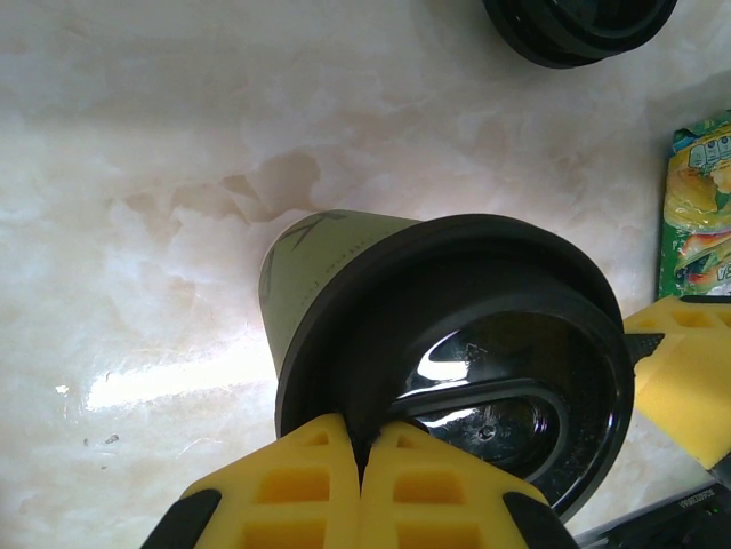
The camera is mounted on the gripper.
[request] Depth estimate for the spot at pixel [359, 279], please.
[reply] 0.087 metres
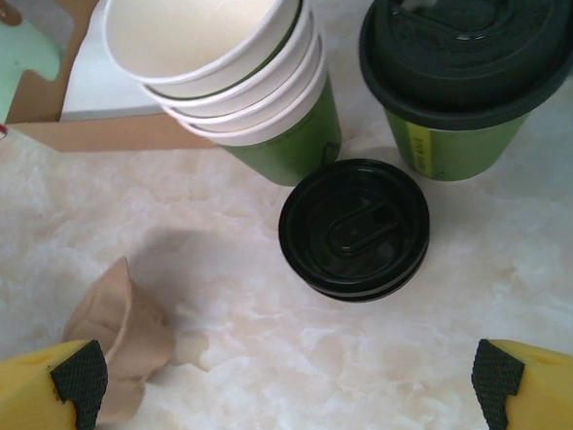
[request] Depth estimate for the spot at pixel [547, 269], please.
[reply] 0.219 metres
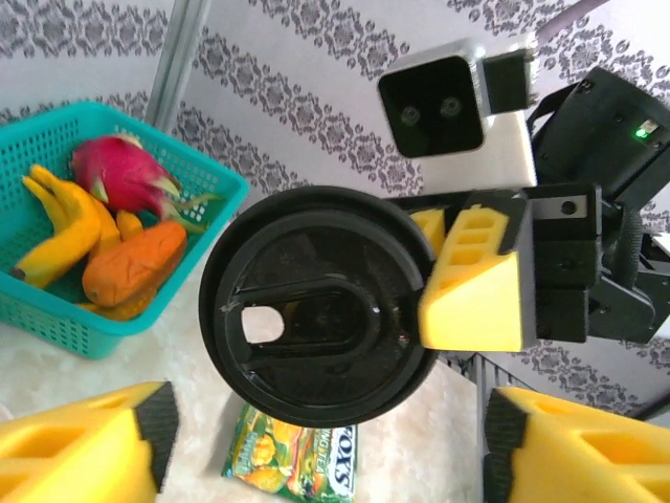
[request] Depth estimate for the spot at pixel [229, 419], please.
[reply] 0.448 metres
